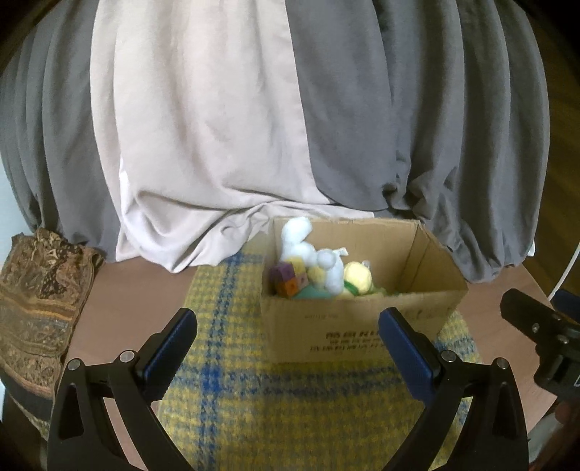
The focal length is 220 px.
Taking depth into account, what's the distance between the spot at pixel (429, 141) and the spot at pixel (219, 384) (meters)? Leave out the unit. 0.57
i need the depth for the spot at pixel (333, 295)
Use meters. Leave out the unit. 0.29
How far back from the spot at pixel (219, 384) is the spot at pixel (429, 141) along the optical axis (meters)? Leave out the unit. 0.09
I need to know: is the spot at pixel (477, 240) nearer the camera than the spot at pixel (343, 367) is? no
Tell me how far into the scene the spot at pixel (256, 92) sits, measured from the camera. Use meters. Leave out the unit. 0.31
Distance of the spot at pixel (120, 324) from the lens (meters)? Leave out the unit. 0.33
